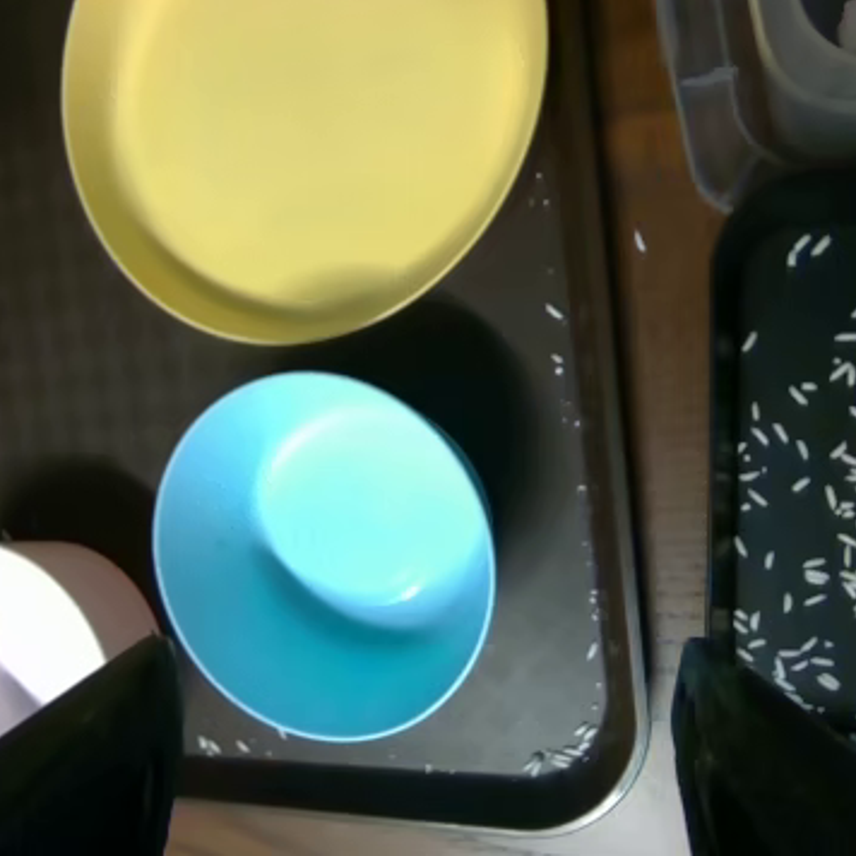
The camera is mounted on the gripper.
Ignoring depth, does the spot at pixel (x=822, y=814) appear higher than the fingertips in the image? No.
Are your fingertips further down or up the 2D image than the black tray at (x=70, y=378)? The fingertips are further down in the 2D image.
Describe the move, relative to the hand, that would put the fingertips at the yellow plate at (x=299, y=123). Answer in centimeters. That's 4.4 cm left, 5.2 cm up and 22.7 cm forward.
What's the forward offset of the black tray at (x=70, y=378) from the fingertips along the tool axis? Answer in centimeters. Something like 23.4 cm.
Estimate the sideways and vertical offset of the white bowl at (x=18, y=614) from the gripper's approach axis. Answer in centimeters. Aligning the claw with the white bowl at (x=18, y=614) in the end effector's frame takes 17.8 cm left and 14.9 cm down.
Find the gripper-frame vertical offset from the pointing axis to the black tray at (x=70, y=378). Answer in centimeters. The up/down offset of the black tray at (x=70, y=378) from the tool axis, in gripper coordinates, is 5.0 cm down.
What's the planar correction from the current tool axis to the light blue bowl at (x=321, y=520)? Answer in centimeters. In gripper coordinates, pointing the fingers straight at the light blue bowl at (x=321, y=520) calls for a shift of 3.8 cm left and 8.6 cm down.
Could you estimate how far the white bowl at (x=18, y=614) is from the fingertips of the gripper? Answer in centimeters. The white bowl at (x=18, y=614) is 30.8 cm away.
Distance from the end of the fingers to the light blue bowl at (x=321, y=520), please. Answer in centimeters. 20.3 cm, roughly.
